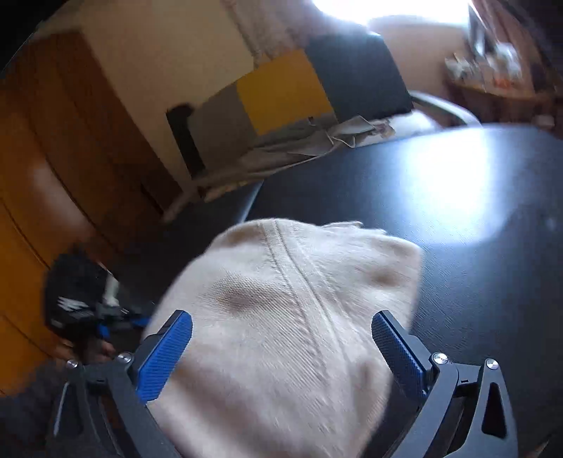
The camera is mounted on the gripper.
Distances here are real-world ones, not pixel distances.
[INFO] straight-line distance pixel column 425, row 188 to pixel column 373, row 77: 866 mm.
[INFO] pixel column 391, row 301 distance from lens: 157 mm.
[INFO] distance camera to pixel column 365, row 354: 131 mm.
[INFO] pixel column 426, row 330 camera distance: 154 mm.
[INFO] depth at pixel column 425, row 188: 265 mm.
